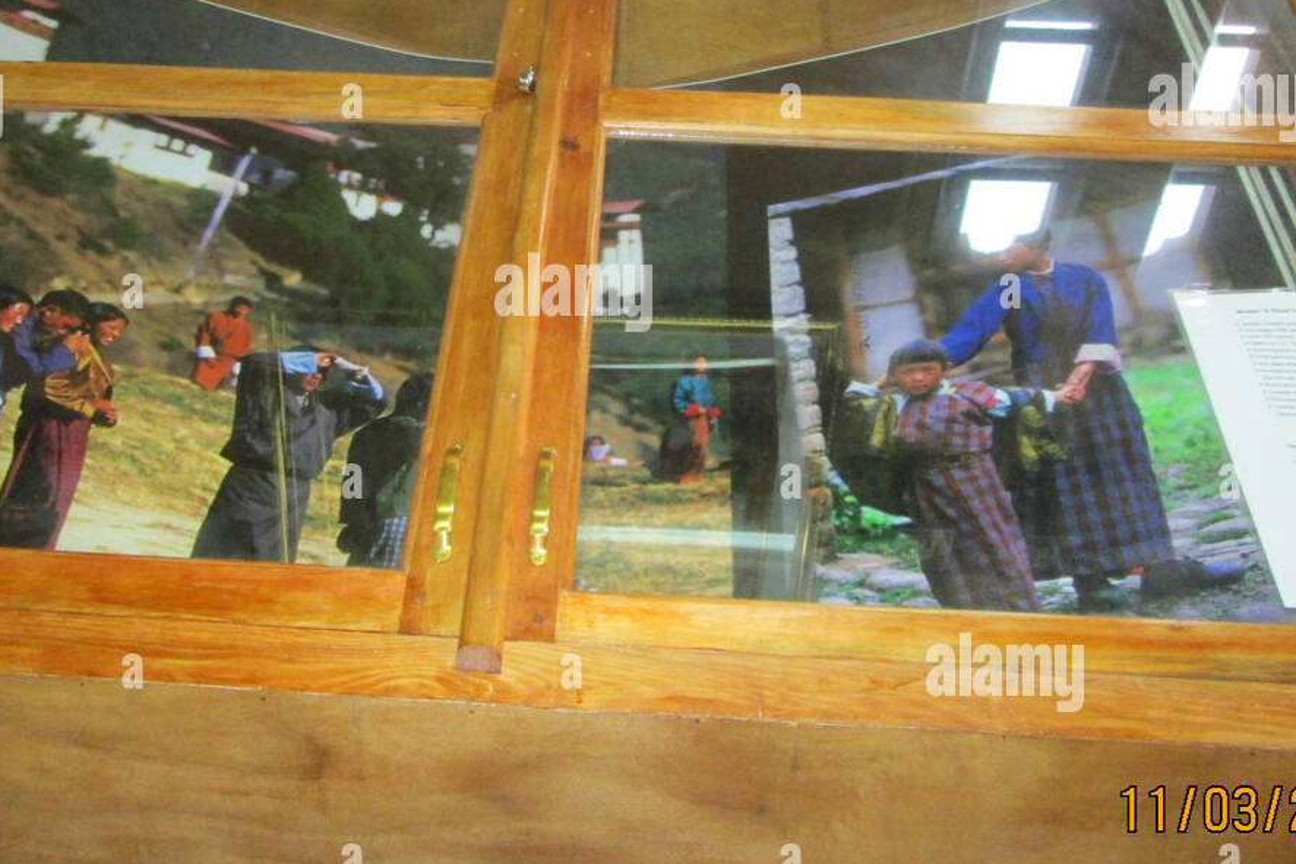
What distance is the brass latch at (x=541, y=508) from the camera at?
1.19 metres
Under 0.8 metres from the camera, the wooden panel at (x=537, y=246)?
no
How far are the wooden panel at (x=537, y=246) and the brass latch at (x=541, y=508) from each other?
0.19 metres
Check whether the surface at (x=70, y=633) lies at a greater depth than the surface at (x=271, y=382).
no
